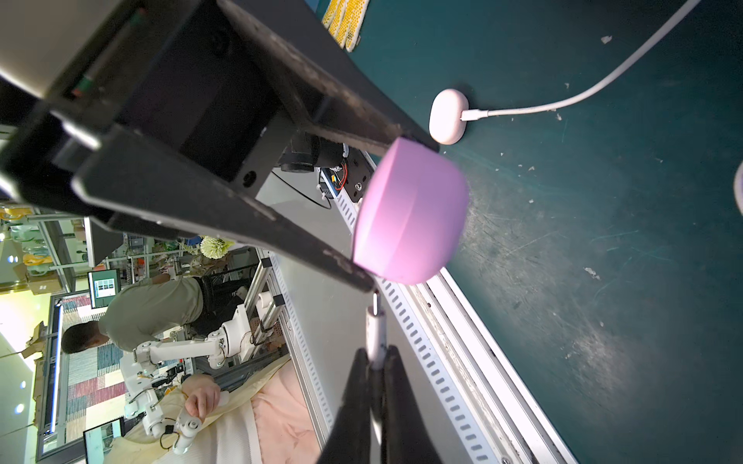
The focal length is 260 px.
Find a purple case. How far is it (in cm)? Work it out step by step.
Pixel: (410, 213)
Edge pixels: (387, 280), (437, 153)
Size in the image = √((437 - 387)² + (280 - 153)²) = 136 px
Actual size ≈ 3.5 cm
Depth = focal length × actual size / size in the image = 260 × 3.5 / 136 = 6.7 cm
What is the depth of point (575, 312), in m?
0.248
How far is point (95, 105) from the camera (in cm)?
6.8
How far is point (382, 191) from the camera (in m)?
0.066
